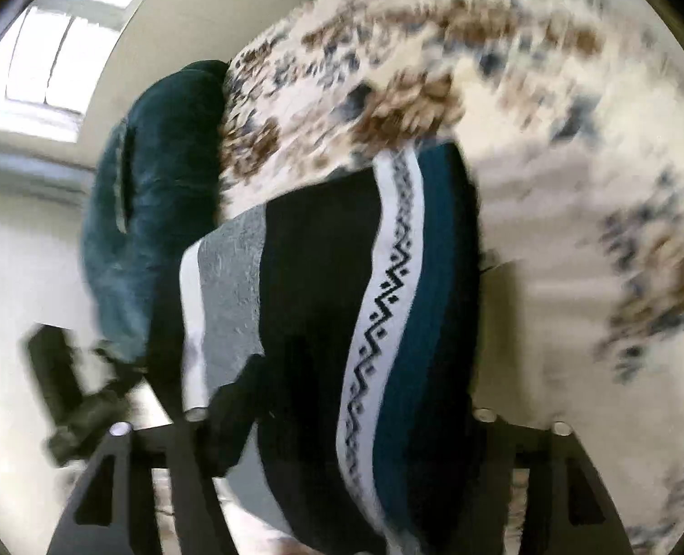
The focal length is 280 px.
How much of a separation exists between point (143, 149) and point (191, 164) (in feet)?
0.364

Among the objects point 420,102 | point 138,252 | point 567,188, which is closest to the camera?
point 567,188

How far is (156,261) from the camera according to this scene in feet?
1.128

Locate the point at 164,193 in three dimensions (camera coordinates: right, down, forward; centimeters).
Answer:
(-27.8, -13.6, 36.4)

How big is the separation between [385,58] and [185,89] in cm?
41.7

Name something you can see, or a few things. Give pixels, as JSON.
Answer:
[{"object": "bright window", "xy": [47, 70]}]

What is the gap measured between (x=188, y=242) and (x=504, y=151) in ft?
1.365

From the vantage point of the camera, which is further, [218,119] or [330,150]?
[218,119]

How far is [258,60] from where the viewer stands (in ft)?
1.488

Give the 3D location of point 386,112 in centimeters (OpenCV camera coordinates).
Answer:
(4.9, -18.2, 26.7)

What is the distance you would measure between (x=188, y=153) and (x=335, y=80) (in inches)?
10.88

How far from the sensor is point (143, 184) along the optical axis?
0.358m

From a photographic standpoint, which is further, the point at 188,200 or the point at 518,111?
the point at 188,200

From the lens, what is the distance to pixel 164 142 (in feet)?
1.246

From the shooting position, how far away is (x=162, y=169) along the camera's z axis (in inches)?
14.54

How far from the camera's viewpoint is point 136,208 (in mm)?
351

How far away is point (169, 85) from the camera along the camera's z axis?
405mm

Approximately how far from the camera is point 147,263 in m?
0.345
